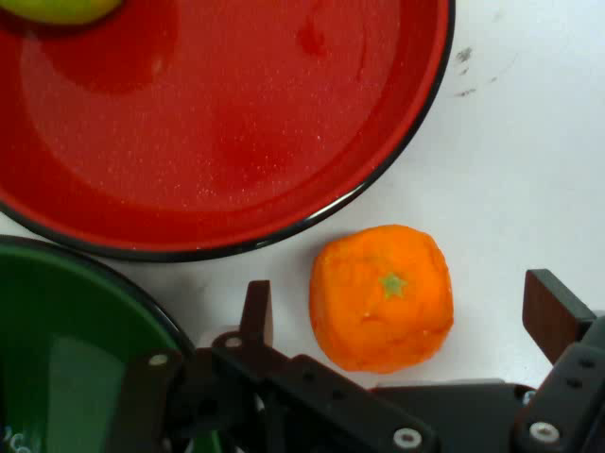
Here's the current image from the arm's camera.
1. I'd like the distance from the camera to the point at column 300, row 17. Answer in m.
around 0.285 metres
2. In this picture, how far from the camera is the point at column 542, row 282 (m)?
around 0.169 metres
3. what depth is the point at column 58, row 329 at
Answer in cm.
around 24.2 centimetres
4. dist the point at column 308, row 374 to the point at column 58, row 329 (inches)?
around 6.5 inches
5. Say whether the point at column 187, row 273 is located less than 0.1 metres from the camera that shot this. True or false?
false
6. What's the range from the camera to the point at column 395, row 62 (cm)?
around 27.1 centimetres
